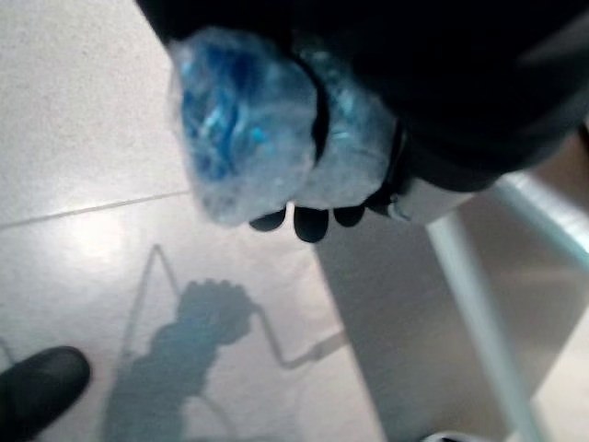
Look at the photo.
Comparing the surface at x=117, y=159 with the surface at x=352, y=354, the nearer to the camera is the surface at x=117, y=159.
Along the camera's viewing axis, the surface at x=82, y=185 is 15 inches out.
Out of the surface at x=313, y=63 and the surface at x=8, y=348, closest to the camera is the surface at x=313, y=63.
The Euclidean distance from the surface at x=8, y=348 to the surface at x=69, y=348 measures 2 inches.
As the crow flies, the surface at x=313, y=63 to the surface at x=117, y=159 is 17 inches.
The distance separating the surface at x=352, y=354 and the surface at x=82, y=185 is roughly 19 inches.
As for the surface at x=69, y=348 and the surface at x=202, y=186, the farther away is the surface at x=69, y=348.
